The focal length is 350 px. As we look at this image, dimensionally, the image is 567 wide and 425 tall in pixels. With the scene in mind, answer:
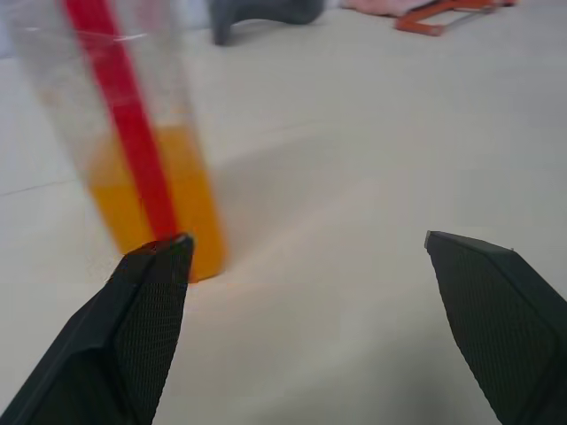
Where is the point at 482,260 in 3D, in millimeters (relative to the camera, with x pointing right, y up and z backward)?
(43, -10, -76)

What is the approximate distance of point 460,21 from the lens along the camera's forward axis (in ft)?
1.588

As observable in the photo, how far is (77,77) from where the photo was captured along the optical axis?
10.3 centimetres

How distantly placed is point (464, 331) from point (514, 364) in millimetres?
16

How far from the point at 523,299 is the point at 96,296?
3.14 inches

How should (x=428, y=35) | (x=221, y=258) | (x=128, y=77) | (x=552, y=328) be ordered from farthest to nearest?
(x=428, y=35), (x=221, y=258), (x=128, y=77), (x=552, y=328)

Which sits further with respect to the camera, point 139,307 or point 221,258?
point 221,258

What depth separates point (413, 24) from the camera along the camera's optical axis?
1.494 feet

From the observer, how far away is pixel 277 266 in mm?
164

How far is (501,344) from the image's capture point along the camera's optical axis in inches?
2.72

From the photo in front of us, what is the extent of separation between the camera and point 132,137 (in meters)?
0.115

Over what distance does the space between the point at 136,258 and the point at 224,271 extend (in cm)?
9.0

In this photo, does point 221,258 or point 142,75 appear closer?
point 142,75

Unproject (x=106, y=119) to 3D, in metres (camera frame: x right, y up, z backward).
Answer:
(-0.056, 0.031, -0.111)

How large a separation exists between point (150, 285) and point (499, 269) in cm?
7.1

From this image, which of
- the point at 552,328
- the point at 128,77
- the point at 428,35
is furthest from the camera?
the point at 428,35

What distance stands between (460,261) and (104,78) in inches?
4.37

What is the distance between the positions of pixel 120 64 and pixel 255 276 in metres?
0.100

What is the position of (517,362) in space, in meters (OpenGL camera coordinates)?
(0.044, -0.028, -0.065)

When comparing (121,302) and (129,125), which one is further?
(129,125)

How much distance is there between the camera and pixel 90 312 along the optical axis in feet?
0.201

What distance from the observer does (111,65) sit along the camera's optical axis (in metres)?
0.102

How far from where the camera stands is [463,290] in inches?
3.26
